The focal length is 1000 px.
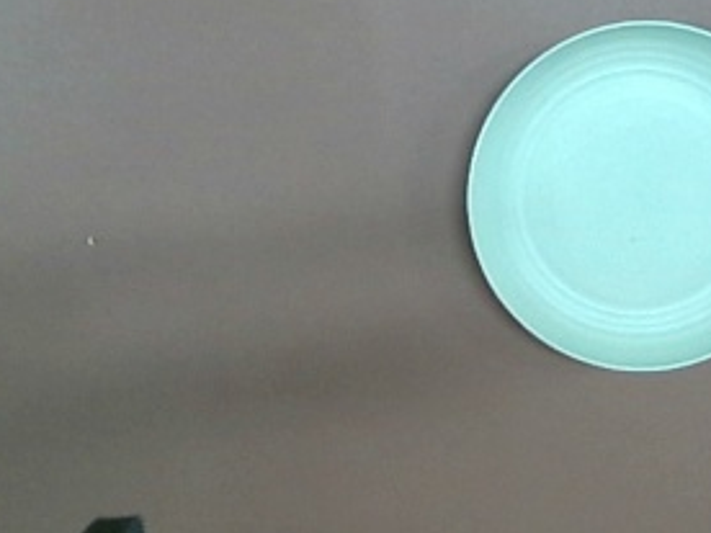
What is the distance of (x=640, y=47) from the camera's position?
60.0 cm

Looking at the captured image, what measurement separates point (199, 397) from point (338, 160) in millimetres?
188

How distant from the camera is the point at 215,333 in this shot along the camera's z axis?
27.39 inches

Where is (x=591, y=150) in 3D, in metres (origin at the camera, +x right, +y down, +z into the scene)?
(0.151, -0.074, 0.623)

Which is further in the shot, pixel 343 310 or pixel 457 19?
pixel 343 310

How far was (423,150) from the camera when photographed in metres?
0.646

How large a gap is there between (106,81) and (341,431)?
279 millimetres

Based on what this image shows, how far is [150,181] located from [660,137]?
0.335 metres

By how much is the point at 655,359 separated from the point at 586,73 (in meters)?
0.189

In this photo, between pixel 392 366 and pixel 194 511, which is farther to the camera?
pixel 194 511

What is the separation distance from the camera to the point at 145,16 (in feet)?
2.165

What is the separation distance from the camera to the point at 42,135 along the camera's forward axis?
68.8 centimetres

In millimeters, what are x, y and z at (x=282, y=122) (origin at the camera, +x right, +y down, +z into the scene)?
(-47, -95, 659)

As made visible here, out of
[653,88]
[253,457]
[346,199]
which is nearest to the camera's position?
[653,88]

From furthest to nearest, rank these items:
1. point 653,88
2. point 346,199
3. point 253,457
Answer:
point 253,457, point 346,199, point 653,88

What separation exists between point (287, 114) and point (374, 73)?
2.50 inches

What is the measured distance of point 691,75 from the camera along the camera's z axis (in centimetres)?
60.0

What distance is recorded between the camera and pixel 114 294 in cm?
70.2

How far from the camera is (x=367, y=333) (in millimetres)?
678

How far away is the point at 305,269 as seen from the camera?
0.676 meters

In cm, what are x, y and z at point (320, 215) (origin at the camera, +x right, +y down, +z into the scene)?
(-2.1, -3.5, 66.7)

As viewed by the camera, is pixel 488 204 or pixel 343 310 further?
pixel 343 310

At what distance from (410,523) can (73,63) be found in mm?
381
